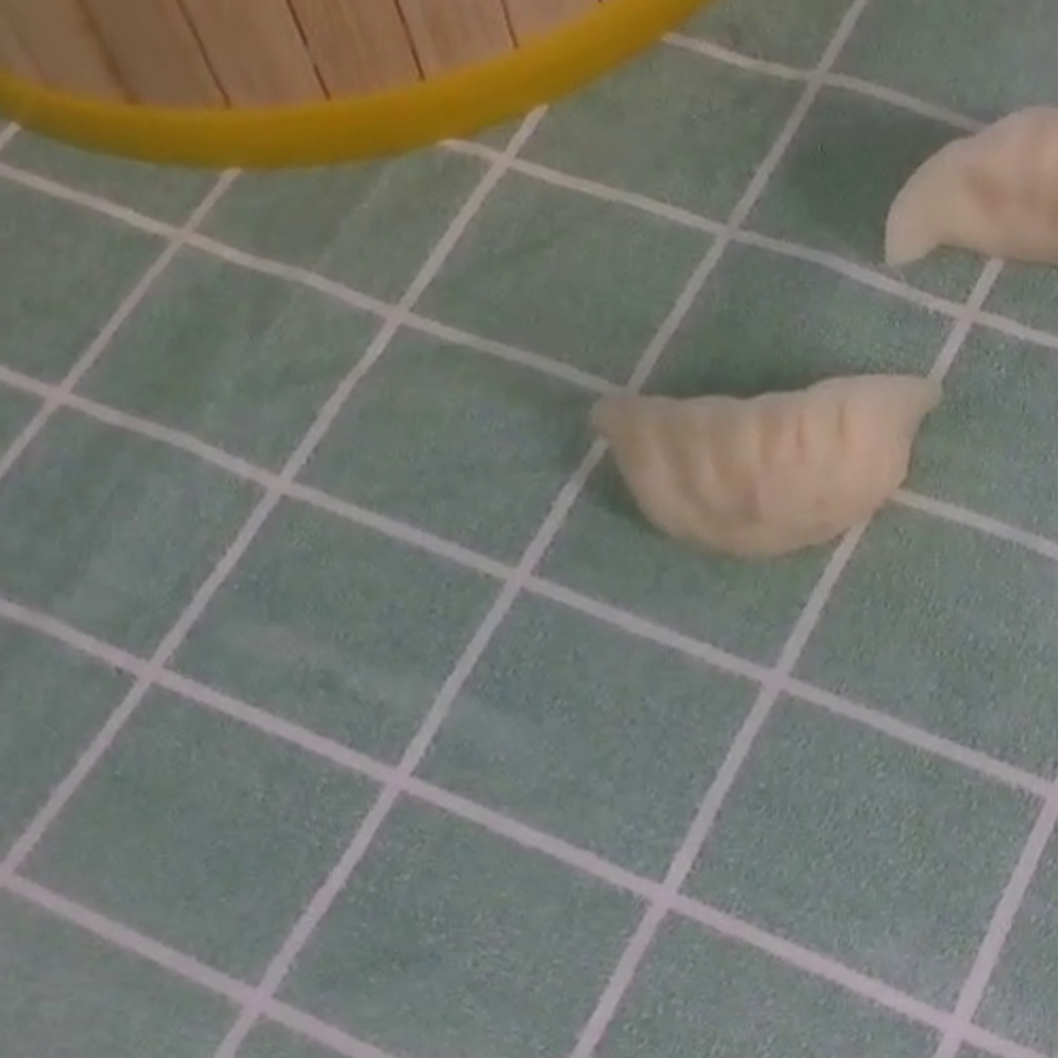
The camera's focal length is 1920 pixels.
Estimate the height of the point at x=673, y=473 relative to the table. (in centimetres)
About 1.6 cm
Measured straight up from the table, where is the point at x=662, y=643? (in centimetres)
About 0.0 cm
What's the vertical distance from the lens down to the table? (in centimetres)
About 27.9 cm
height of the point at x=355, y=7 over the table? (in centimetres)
About 3.7 cm
